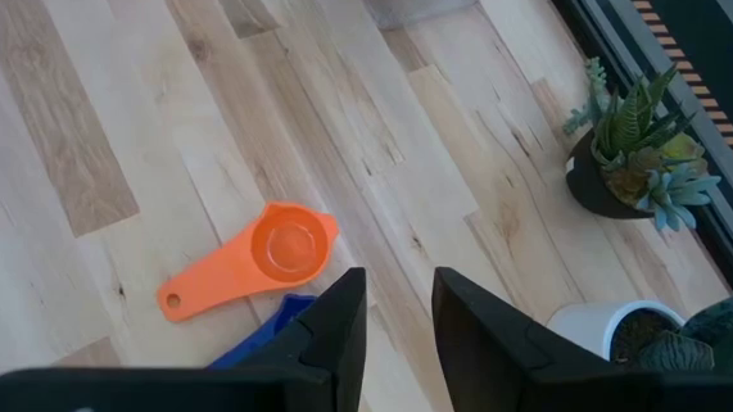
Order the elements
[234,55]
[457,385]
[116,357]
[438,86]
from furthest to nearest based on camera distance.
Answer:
[438,86]
[234,55]
[116,357]
[457,385]

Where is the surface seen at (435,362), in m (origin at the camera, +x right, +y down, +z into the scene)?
(0.057, 0.128, 0.340)

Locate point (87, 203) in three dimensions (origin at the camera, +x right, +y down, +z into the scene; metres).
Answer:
(-0.205, -0.002, 0.304)

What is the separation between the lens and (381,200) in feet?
1.201

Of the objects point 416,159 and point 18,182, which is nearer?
point 18,182

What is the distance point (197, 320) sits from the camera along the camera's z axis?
0.989ft

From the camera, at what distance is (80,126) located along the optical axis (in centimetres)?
31.7

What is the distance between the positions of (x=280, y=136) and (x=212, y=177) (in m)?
0.066

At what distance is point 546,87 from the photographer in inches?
17.73

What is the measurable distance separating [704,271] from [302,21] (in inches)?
19.09

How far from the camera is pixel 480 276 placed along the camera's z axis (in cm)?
37.1

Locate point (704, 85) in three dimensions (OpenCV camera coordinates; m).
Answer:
(1.430, -0.511, 1.775)

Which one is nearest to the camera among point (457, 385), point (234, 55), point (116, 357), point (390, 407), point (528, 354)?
point (528, 354)

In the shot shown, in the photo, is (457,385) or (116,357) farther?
(116,357)

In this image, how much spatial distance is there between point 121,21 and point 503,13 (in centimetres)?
37.9

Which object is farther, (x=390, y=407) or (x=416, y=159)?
(x=416, y=159)

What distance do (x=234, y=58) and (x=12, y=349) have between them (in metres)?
0.270

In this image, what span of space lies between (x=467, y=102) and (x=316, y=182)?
17.8 centimetres

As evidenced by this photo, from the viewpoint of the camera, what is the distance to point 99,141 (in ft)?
1.042

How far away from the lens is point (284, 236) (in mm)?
316

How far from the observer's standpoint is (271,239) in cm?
31.2

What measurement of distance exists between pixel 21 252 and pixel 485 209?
367mm

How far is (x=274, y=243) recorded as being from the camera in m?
0.313
